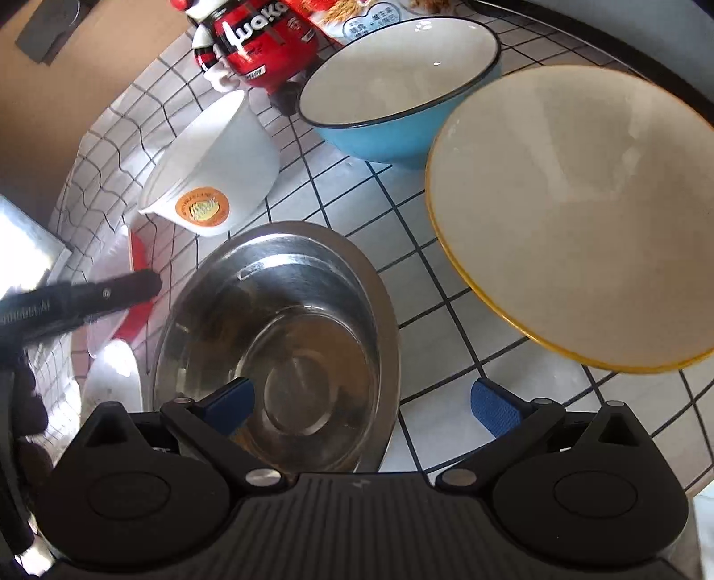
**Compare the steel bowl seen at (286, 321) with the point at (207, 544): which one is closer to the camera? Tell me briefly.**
The point at (207, 544) is closer.

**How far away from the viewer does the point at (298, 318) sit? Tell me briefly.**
Roughly 0.211 m.

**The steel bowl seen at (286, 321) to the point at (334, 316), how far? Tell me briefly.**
Roughly 0.036 m.

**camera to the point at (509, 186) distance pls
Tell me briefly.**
The camera is 0.138 m from the point at (509, 186).

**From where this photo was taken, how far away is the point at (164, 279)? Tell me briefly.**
Maybe 0.331 m.

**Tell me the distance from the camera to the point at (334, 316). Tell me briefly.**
Maybe 0.200 m.

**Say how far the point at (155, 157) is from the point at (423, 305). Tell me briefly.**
That's roughly 0.401 m.

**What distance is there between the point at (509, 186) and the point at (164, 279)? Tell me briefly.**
I'd say 0.352 m.

